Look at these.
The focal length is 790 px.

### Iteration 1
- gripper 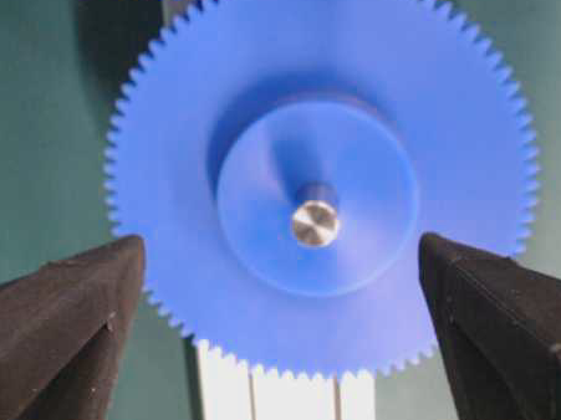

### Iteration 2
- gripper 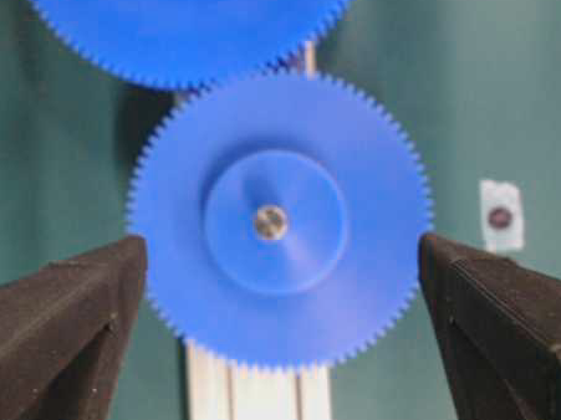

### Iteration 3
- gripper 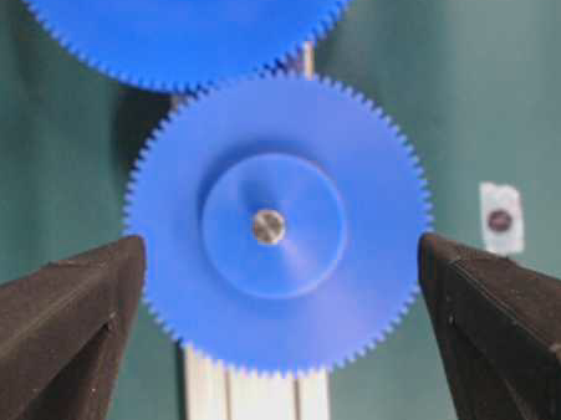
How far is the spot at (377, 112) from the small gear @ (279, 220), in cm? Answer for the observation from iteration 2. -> around 6.2 cm
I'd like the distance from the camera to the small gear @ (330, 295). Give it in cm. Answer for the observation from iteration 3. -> around 31.1 cm
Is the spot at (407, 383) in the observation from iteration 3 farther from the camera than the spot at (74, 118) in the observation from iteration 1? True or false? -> true
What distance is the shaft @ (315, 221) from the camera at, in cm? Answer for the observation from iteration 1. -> around 19.9 cm
